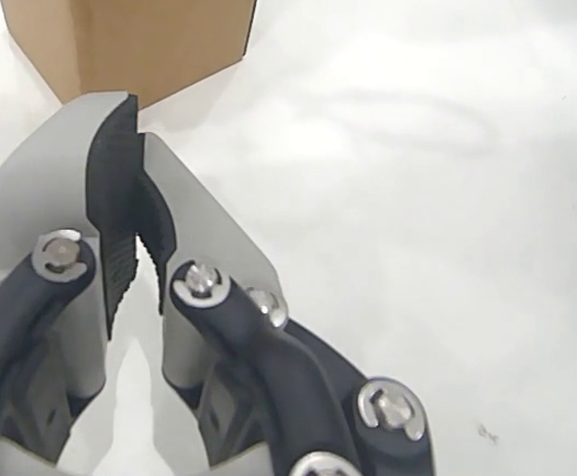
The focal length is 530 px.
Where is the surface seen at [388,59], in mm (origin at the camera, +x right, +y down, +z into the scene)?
(47, -83, 256)

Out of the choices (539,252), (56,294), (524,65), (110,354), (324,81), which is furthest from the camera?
(524,65)

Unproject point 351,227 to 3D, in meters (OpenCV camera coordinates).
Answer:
(0.022, -0.004, 0.207)

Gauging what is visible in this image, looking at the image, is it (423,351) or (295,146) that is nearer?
(423,351)

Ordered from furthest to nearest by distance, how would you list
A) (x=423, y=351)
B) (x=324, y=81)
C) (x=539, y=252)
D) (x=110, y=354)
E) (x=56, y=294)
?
(x=324, y=81) → (x=539, y=252) → (x=423, y=351) → (x=110, y=354) → (x=56, y=294)

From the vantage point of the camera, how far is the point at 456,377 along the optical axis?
0.619 feet

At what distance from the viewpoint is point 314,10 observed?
0.868 ft

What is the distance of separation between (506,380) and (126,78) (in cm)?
16.1

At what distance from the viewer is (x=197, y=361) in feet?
0.28

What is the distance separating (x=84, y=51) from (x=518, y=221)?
17.1cm

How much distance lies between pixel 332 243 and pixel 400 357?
0.04 m

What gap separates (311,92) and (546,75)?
0.11 meters

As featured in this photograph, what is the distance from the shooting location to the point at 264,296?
0.09 metres

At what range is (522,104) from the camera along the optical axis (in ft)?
0.84

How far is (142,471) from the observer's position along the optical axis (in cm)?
15.2

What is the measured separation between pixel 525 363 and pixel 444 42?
5.96 inches

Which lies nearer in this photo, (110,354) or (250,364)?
(250,364)

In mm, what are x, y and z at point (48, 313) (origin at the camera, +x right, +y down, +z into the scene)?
(-36, 12, 77)

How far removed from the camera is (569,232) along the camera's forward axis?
8.91 inches

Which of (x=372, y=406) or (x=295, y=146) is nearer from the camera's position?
(x=372, y=406)

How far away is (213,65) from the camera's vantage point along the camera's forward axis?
22.5cm

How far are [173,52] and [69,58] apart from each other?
0.04 m

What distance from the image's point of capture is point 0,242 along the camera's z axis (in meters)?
0.09
